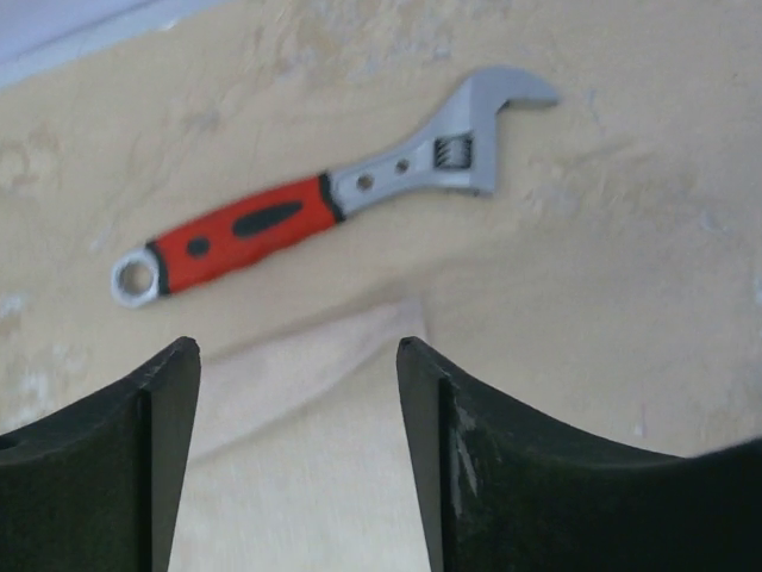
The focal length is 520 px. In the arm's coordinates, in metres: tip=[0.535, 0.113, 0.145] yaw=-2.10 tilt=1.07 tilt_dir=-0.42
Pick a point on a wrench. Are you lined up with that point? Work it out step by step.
Wrench: at (447, 157)
Going straight down, the gripper lands at: (347, 362)
Error right in the image ≈ 0.056 m
Error up in the image ≈ 0.105 m
Image right, in the arm's axes = (cos(yaw), sin(yaw)) = (cos(-2.10), sin(-2.10)) = (-0.505, -0.863)
Image up, in the arm's axes = (-sin(yaw), cos(yaw)) = (0.863, -0.505)
Move = error right × image right + error up × image up = 0.056 × (-0.505, -0.863) + 0.105 × (0.863, -0.505) = (0.062, -0.101) m
New position = tip + move = (0.535, 0.113) + (0.062, -0.101) = (0.597, 0.012) m
Length of the move = √(0.062² + (-0.101)²) = 0.119 m
Lined up (within 0.02 m)? 0.119 ≥ 0.02, so no
